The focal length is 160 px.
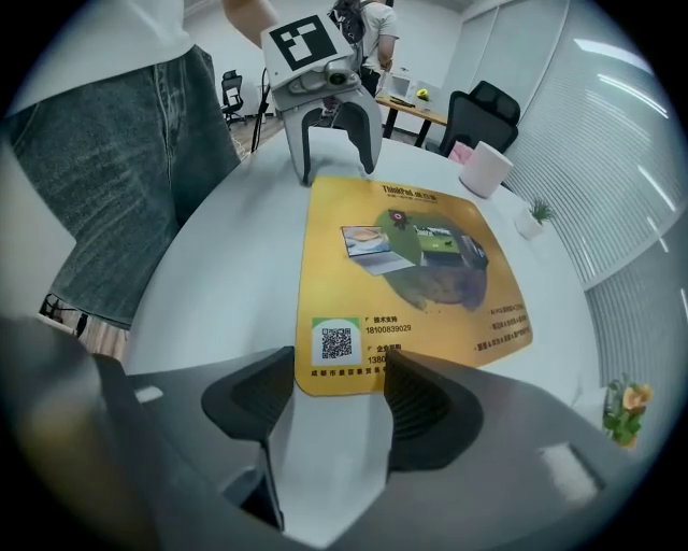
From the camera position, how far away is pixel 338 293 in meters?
0.133

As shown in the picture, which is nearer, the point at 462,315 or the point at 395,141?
the point at 462,315

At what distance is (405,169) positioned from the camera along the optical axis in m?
0.254

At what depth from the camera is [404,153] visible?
29.5 cm

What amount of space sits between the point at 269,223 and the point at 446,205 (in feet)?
0.824

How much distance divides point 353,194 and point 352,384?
204 mm

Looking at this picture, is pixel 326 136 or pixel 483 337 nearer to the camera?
pixel 483 337

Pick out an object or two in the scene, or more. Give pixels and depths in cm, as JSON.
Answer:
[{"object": "QR code", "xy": [337, 342], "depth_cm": 11.4}]

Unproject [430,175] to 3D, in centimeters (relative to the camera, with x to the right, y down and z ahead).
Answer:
(16.6, -18.0, 25.8)

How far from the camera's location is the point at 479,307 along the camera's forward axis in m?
0.139

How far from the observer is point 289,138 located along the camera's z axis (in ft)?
0.505

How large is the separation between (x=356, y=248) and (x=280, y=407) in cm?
14.0

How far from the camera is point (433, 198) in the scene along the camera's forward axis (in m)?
0.219

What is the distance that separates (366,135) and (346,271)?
6.74 inches

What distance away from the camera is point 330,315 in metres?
0.124

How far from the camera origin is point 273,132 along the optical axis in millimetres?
1964

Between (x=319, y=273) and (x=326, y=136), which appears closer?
(x=319, y=273)

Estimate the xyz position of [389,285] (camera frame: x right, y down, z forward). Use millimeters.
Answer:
(42, 12, 141)
